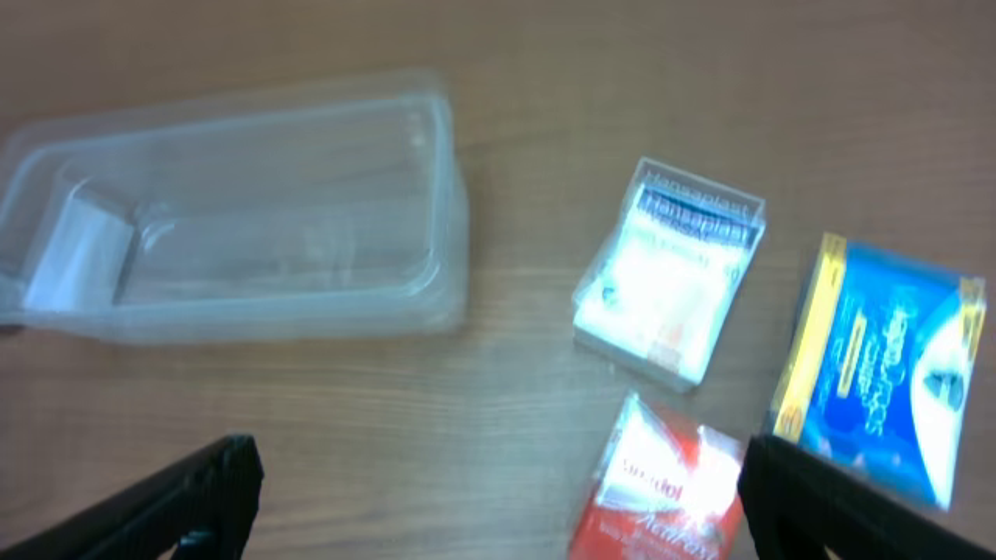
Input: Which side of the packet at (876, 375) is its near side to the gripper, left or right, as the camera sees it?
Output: Left
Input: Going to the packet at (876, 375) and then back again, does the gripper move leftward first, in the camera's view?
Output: No
